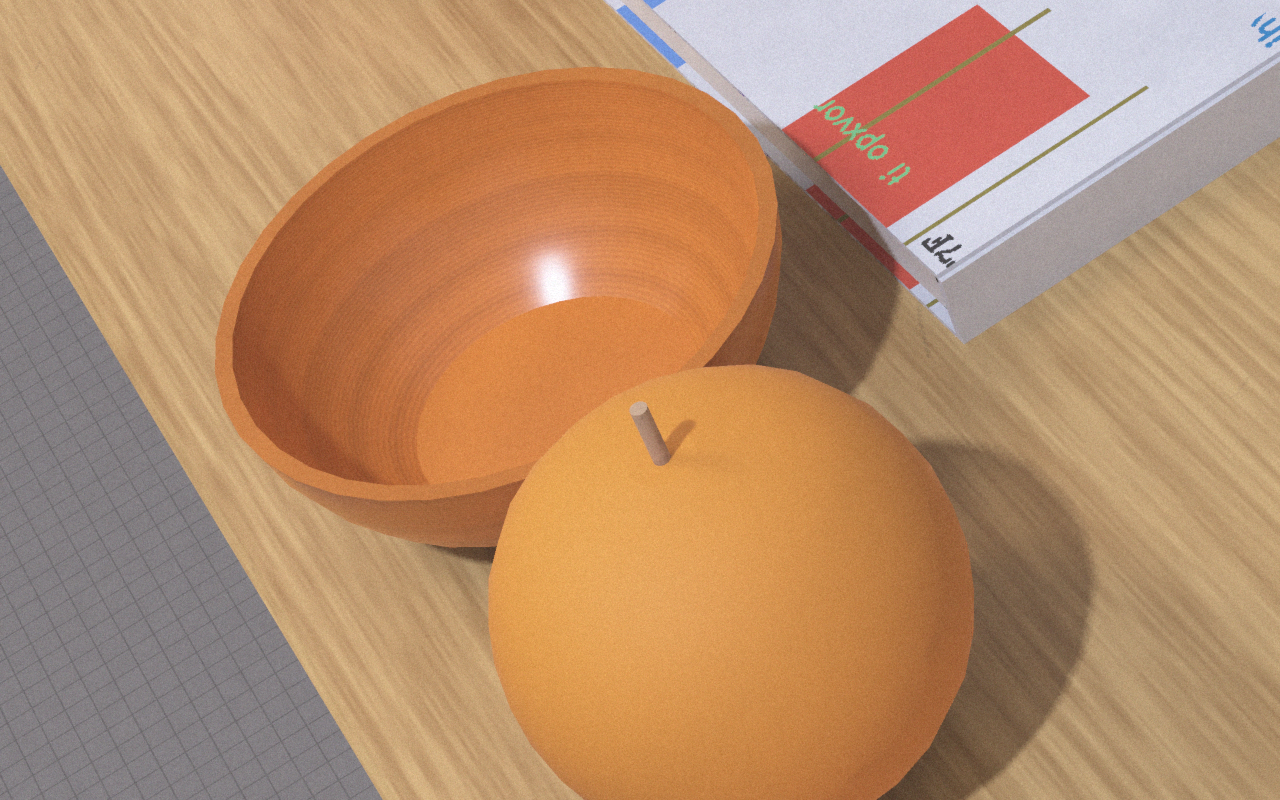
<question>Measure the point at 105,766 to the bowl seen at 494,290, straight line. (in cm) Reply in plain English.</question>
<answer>Straight-line distance, the point at 105,766 to the bowl seen at 494,290: 130.5 cm.</answer>
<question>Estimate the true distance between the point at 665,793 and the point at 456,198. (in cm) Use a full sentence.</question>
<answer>The 3D distance between the point at 665,793 and the point at 456,198 comes to 15.1 cm.</answer>
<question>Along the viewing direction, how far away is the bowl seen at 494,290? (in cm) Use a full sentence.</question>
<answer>The z-distance from the camera to the bowl seen at 494,290 is 57.3 cm.</answer>
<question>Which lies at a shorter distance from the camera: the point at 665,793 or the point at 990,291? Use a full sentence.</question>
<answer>From the camera's viewpoint, the closer of the point at 665,793 and the point at 990,291 is the point at 665,793.</answer>
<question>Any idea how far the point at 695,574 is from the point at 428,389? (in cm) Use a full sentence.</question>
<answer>The segment joining the point at 695,574 and the point at 428,389 has a length of 13.3 cm.</answer>
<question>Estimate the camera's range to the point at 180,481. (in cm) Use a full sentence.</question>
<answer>The estimated depth of the point at 180,481 from the camera is 197.1 cm.</answer>
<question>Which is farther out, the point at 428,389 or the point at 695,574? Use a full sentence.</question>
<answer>As for the point at 428,389 and the point at 695,574, the farther away is the point at 428,389.</answer>
